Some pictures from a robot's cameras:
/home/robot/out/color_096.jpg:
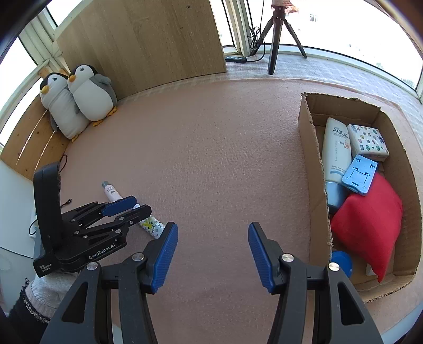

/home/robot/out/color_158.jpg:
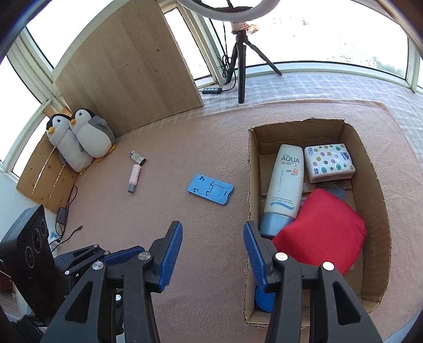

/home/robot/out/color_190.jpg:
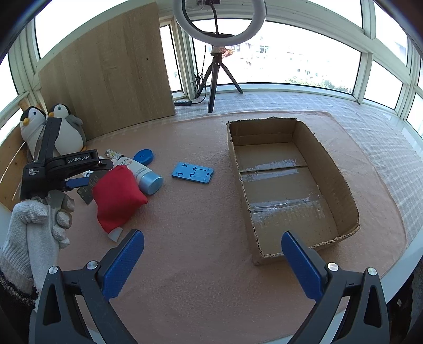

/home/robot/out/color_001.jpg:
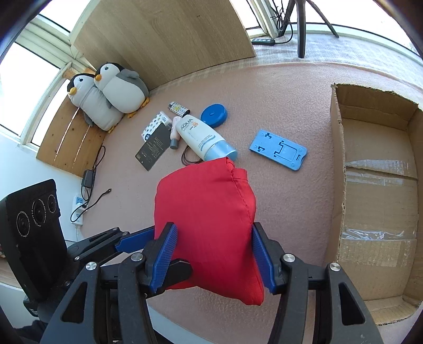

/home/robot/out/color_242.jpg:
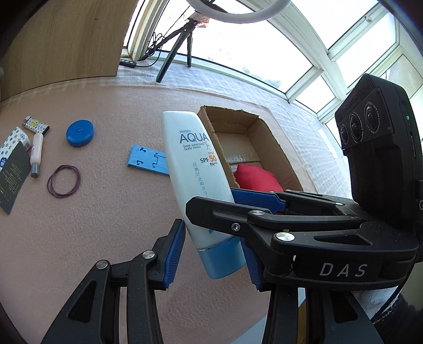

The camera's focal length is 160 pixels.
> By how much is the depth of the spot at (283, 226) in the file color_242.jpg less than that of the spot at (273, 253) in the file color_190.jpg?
14.3 centimetres
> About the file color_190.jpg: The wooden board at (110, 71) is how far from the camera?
34.3 centimetres
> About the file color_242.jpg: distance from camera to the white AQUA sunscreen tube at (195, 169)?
10.5 centimetres
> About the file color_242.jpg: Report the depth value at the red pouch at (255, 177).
25.6 centimetres
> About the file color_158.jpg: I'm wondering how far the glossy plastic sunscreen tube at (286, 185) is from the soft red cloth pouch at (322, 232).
8.0 centimetres
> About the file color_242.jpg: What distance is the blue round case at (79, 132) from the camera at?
17.7 centimetres
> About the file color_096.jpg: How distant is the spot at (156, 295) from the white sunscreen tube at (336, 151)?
30.0 centimetres
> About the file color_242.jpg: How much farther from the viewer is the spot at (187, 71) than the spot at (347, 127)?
35.6 centimetres
